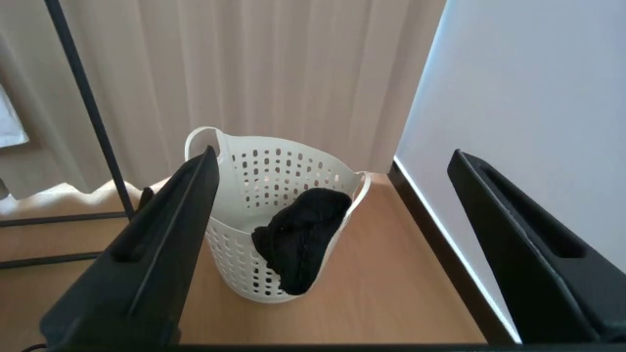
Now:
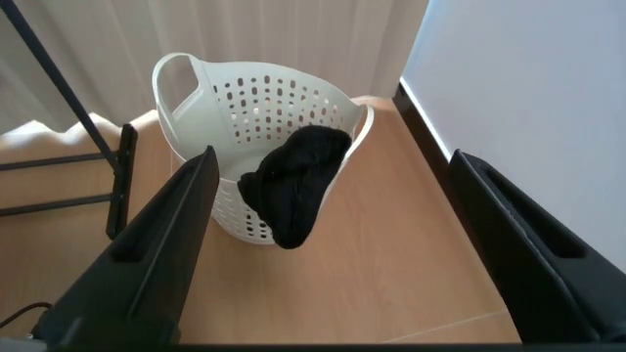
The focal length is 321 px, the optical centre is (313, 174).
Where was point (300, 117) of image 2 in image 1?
[305, 186]
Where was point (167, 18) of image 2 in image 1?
[198, 100]
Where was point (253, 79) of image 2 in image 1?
[266, 151]
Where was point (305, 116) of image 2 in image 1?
[310, 185]
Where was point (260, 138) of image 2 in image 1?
[268, 204]
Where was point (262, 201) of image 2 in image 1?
[274, 250]
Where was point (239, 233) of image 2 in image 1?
[244, 289]
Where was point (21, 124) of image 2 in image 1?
[51, 186]
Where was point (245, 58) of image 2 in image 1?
[259, 135]
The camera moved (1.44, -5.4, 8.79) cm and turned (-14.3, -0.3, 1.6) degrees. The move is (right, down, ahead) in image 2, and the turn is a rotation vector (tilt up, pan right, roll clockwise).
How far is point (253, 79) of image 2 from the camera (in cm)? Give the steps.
Same point in image 1: (266, 151)
Lens distortion: small
Corrected for the turn = (266, 151) rotated by (14.3, 0.3, -1.6) degrees = (264, 69)
Disparity in x = 264 - 253 = 11 px
Pixels from centre = 264 - 313 = -49 px
Depth = (focal length · move right - pixels from centre · move ahead) / disparity = (321 · 1.44 - (-49) · 8.79) / 11 = (462.24 - (-430.71)) / 11 = 892.95 / 11 = 81.2 cm
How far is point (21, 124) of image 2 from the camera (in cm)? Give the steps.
Same point in image 1: (51, 186)
Lens distortion: too large to triangulate
Depth by eye ≈ 97.6 cm
